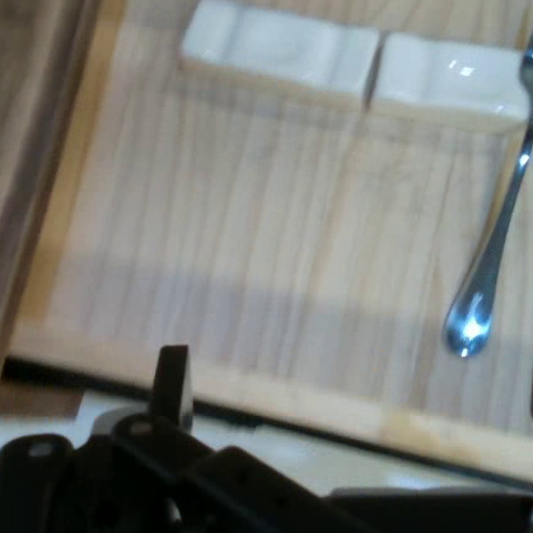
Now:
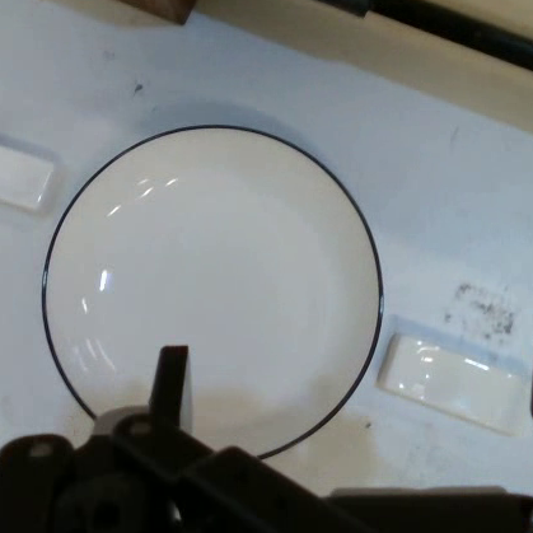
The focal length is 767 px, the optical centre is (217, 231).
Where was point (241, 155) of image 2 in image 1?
out of view
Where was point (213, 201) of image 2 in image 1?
out of view
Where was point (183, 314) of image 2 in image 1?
out of view
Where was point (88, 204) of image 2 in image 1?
out of view
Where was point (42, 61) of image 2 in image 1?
out of view
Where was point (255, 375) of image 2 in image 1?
out of view
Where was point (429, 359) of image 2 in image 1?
out of view
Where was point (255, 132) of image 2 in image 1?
out of view
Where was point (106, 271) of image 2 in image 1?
out of view
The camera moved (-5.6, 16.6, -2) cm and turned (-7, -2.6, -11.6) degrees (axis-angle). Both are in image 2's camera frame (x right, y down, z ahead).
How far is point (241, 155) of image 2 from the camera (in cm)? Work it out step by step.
Match in image 1: out of view, so can't triangulate
Depth by eye ≈ 42.7 cm
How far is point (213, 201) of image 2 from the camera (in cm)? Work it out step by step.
Match in image 1: out of view, so can't triangulate
Depth by eye ≈ 43.7 cm
